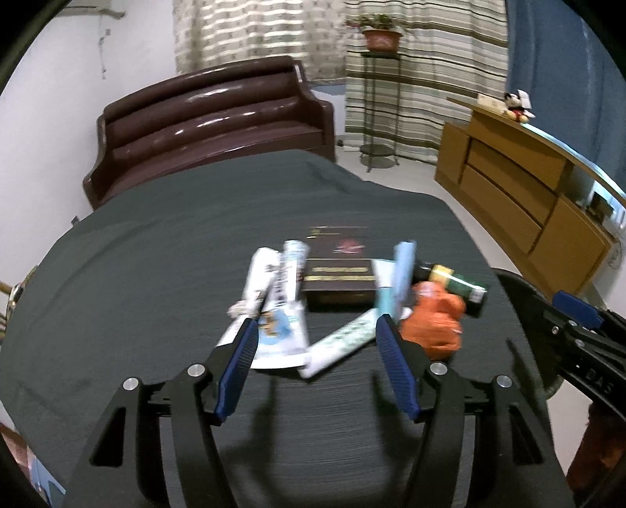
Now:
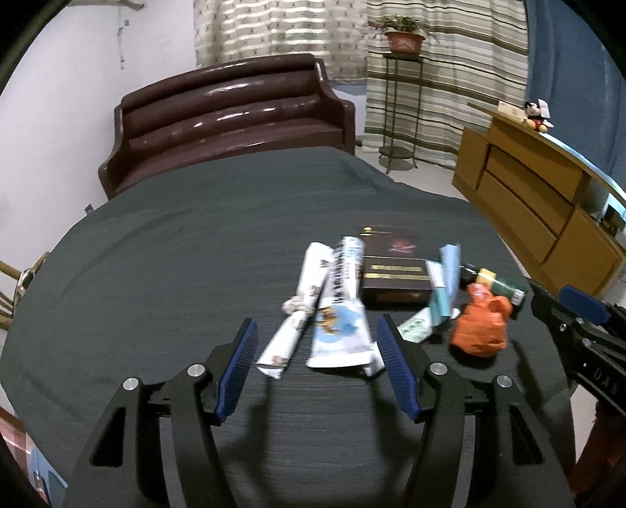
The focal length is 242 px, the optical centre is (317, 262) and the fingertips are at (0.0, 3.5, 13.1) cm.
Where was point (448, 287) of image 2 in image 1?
[395, 287]
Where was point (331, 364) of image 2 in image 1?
[272, 365]
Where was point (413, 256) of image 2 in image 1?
[360, 256]
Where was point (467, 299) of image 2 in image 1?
[414, 299]
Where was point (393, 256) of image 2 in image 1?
[338, 257]
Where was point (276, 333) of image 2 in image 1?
[222, 336]
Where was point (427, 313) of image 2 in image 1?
[373, 314]
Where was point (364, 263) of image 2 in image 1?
[306, 266]
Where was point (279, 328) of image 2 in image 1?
[225, 331]
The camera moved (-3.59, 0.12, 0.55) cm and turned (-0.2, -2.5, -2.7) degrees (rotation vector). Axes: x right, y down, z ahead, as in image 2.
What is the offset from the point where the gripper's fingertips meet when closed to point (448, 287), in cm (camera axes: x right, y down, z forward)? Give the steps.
Same point in image 1: (395, 287)
Lens distortion: too large to triangulate
Depth by eye: about 16.1 cm
Right of the camera: about 9.8 cm
Down from the camera: about 1.9 cm
From the fingertips = (right, down, depth) - fingertips = (9.8, 1.9, 16.1) - (0.0, 3.5, 13.1) = (9.8, -1.6, 3.0) cm
Between the fingers? no
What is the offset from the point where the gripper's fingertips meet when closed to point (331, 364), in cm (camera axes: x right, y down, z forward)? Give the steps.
Same point in image 1: (272, 365)
Lens distortion: too large to triangulate
Depth by eye: about 13.9 cm
Right of the camera: about 0.9 cm
Down from the camera: about 6.3 cm
From the fingertips = (right, down, depth) - fingertips = (0.9, 6.3, 13.9) - (0.0, 3.5, 13.1) = (0.9, 2.8, 0.8) cm
Between the fingers? no
